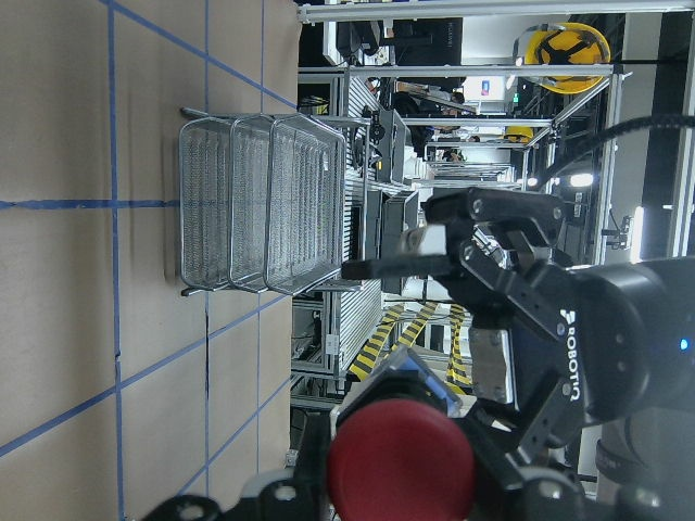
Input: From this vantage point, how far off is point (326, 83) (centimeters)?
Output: 184.6 cm.
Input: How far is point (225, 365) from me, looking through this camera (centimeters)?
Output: 98.3 cm.
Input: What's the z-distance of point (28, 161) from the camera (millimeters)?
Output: 490 mm.
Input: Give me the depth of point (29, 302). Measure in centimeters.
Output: 51.0 cm.
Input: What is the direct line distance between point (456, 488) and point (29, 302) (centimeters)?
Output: 51.8 cm.
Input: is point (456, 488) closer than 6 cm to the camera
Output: No.
